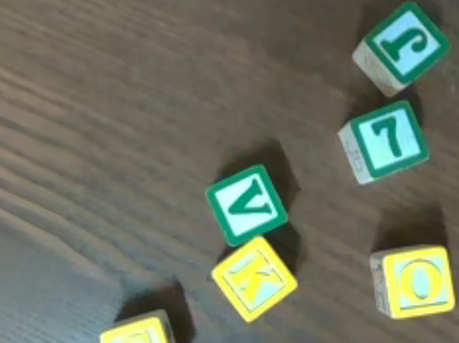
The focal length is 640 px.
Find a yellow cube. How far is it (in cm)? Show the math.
Location: (253, 276)
Edge pixels: (227, 298), (279, 259)
Size in pixels = √((279 − 227)² + (298 − 259)²) = 65 px
Actual size ≈ 3.0 cm
Depth = focal length × actual size ÷ size in pixels = 640 × 3.0 ÷ 65 = 29.5 cm
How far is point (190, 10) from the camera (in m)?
0.34
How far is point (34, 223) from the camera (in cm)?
33.8
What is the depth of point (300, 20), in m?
0.33
